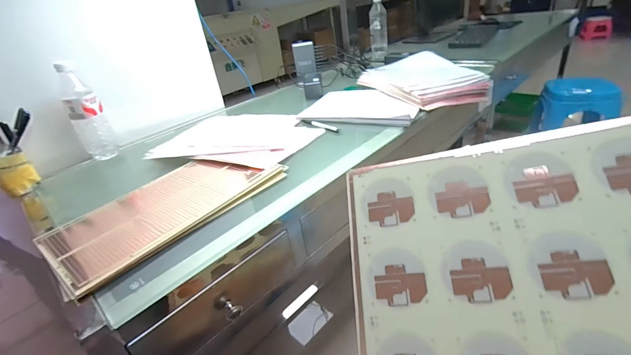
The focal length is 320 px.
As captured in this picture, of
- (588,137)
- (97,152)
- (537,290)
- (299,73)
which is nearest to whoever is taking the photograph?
(537,290)

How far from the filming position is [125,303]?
1.228 feet

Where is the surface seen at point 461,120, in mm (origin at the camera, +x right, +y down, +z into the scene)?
(398, -155, 881)

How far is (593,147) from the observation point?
13.21 inches

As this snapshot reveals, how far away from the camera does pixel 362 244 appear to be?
0.38 meters

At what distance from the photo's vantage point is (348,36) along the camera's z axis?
1286mm

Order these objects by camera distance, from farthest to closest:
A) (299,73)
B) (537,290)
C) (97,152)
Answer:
(299,73)
(97,152)
(537,290)

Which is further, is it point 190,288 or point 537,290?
point 190,288

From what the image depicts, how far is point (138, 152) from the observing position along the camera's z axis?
837 millimetres

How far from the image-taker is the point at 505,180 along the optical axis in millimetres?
351

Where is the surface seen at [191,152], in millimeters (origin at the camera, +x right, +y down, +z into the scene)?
(-265, -53, 690)

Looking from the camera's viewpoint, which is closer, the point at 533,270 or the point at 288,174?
the point at 533,270

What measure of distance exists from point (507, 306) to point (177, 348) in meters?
0.40

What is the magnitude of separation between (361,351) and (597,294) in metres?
0.22

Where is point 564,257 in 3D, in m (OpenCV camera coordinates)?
(0.235, 0.076, 0.304)

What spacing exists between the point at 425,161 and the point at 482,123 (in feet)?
2.69

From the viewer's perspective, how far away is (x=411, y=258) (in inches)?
14.07

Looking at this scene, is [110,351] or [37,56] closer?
[110,351]

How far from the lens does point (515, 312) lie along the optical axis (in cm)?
30.4

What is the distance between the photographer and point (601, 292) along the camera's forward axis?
0.939ft

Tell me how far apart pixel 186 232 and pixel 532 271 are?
425mm

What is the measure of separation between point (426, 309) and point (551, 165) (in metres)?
0.20

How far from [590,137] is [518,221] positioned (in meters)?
0.12
